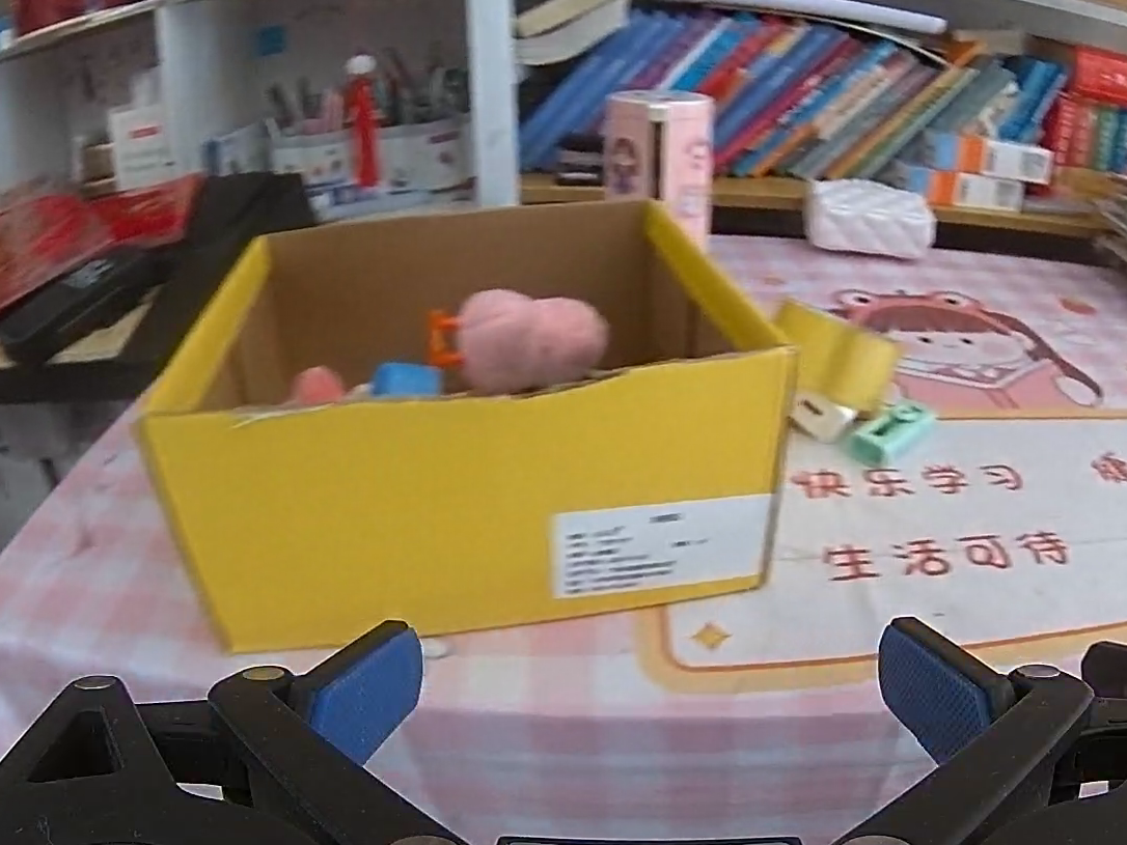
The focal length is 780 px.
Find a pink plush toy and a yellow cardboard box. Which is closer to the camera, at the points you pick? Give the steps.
Pink plush toy: at (531, 339), depth: about 35.7 cm
Yellow cardboard box: at (464, 494), depth: about 26.5 cm
Comparison: 26.5 < 35.7
Closer to the camera: yellow cardboard box
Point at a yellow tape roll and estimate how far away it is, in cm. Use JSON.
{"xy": [837, 354], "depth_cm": 41.2}
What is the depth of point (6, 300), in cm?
53.8
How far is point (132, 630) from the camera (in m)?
0.284
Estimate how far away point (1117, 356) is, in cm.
55.9
